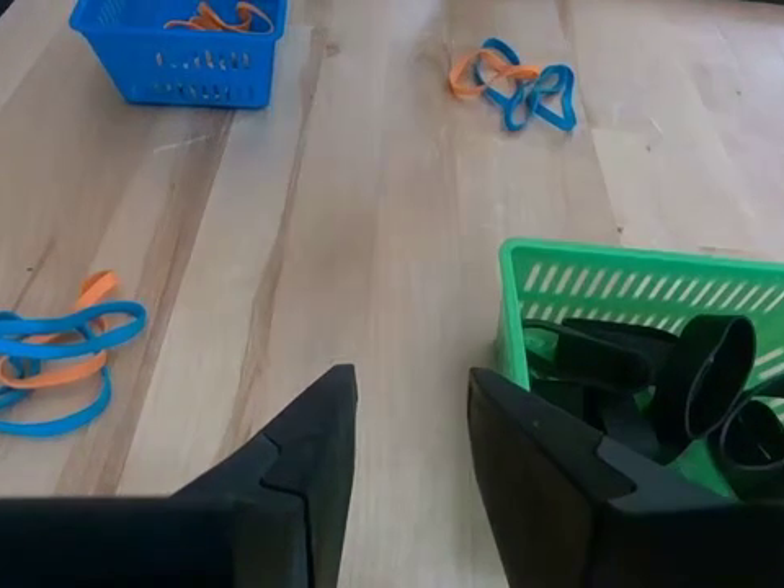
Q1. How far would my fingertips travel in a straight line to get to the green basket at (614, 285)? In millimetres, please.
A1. 157

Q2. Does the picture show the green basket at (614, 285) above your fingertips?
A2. yes

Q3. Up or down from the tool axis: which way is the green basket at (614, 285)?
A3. down

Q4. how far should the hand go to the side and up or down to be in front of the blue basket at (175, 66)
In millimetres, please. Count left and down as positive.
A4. [120, -73]

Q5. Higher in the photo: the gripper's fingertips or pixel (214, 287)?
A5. pixel (214, 287)

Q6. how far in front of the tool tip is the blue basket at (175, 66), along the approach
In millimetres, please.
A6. 231

